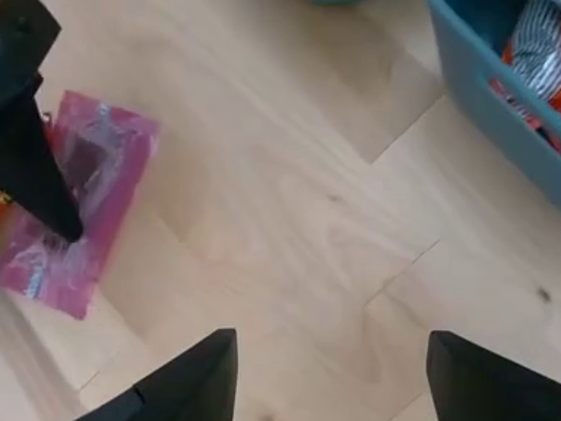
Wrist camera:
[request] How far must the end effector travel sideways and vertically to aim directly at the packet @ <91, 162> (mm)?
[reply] left: 118 millimetres, up: 16 millimetres
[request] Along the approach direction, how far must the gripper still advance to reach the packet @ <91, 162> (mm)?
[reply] approximately 161 millimetres
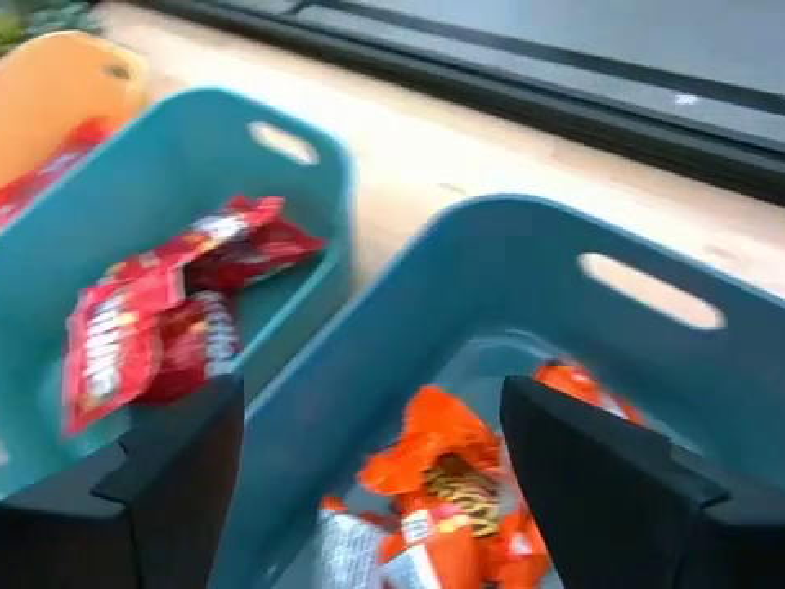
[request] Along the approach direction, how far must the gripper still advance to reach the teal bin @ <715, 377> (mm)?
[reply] approximately 60 millimetres
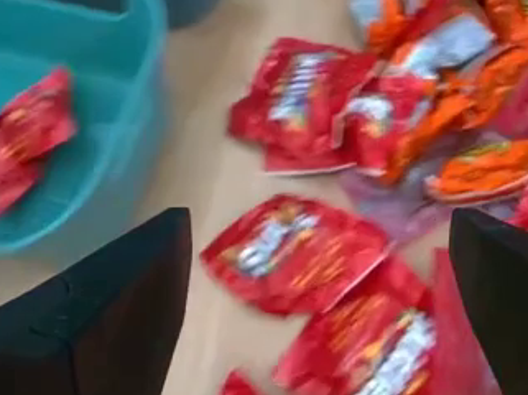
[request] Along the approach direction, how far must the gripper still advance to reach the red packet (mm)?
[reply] approximately 173 millimetres
